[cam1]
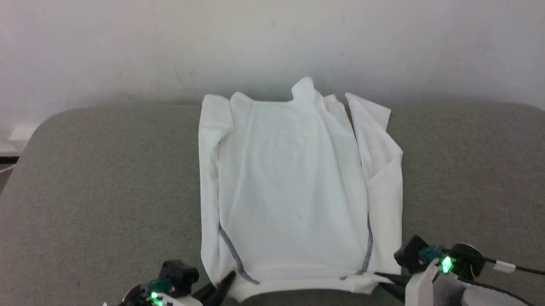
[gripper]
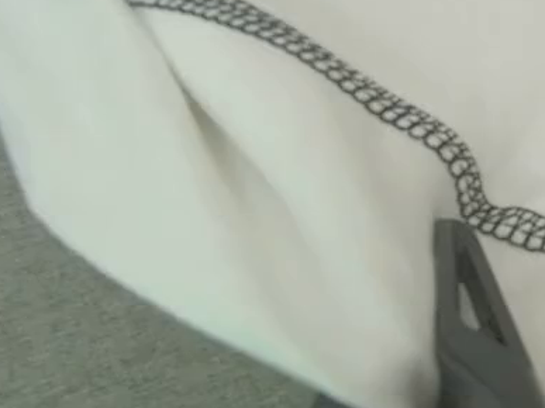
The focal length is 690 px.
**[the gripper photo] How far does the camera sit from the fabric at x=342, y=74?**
The distance between the lens and the fabric at x=342, y=74 is 16.4 cm.

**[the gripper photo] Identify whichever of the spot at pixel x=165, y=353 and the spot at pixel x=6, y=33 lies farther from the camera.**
When the spot at pixel x=165, y=353 and the spot at pixel x=6, y=33 are compared by camera distance, the farther is the spot at pixel x=6, y=33.

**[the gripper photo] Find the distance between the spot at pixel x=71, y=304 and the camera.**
The scene depth at the spot at pixel x=71, y=304 is 16.0 cm.

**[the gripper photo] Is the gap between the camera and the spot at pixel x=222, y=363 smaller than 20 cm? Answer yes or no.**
Yes.

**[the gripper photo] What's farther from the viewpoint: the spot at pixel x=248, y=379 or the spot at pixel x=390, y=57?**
For the spot at pixel x=248, y=379 versus the spot at pixel x=390, y=57, the deeper object is the spot at pixel x=390, y=57.

